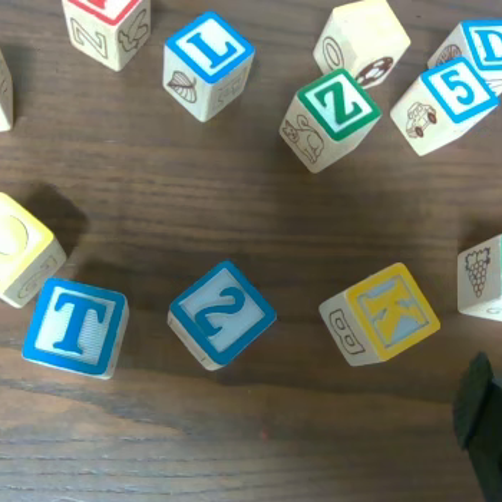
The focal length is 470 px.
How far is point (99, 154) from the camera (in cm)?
21.6
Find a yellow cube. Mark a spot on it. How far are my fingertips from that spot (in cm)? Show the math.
Where the fingertips would meet: at (210, 427), depth ≈ 9.5 cm
Yellow cube: at (380, 320), depth ≈ 17.7 cm
Ahead = object depth − fingertip depth = 17.7 − 9.5 = 8.2 cm
Right of the fingertips ≈ 6.4 cm
Down from the fingertips ≈ -1.0 cm
Distance = √(ahead² + right² + down²) = √(8.2² + 6.4² + (-1.0)²) = 10.4 cm
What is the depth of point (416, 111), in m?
0.22
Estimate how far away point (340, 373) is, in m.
0.20
